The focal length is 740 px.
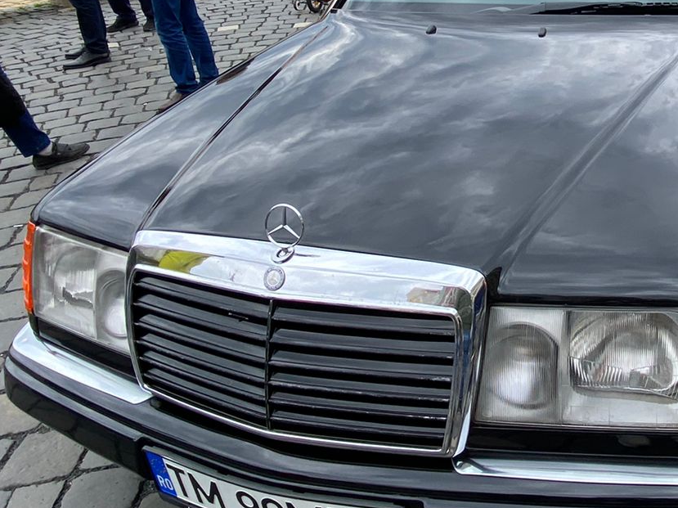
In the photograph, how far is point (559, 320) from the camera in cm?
147

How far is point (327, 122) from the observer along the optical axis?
84.2 inches

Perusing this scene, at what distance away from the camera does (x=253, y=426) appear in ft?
5.86

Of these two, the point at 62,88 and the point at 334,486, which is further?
the point at 62,88

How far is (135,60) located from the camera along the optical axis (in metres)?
7.61

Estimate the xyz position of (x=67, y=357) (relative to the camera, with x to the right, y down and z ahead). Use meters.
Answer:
(-0.65, 0.23, 2.20)

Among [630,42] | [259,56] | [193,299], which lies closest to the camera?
[193,299]

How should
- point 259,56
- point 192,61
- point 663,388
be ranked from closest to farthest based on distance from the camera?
1. point 663,388
2. point 259,56
3. point 192,61

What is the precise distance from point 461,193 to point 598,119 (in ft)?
1.55

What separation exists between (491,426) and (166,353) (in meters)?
0.77

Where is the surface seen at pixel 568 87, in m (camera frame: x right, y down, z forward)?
(0.66, -0.48, 2.03)

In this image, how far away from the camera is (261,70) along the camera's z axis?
8.84 feet

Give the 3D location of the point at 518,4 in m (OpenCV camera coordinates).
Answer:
(0.68, -0.97, 2.71)

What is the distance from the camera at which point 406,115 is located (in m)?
2.09

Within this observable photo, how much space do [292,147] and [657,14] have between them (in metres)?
1.41

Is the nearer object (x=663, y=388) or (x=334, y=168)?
(x=663, y=388)

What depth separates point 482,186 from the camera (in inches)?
66.9

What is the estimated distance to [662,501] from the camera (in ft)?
4.71

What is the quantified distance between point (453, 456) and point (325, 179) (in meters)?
0.69

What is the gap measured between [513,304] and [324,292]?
15.0 inches

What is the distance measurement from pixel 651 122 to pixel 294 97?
1107 millimetres

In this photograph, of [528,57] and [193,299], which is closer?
[193,299]

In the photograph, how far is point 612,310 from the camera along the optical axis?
4.66ft
